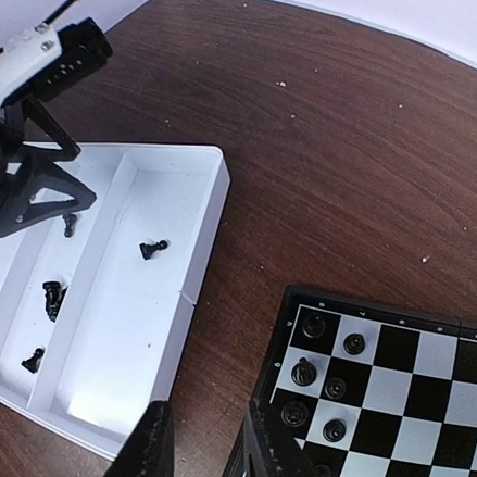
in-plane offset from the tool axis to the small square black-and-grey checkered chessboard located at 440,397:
0.166 m right, 0.109 m down
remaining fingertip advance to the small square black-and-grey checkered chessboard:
0.073 m
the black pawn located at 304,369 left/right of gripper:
right
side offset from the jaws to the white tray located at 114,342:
0.078 m left
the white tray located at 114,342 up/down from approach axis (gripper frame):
0.129 m down
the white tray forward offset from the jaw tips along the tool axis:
0.169 m
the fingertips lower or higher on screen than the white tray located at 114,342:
lower
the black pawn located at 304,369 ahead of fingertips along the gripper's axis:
0.112 m
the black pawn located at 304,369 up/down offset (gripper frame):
0.103 m down
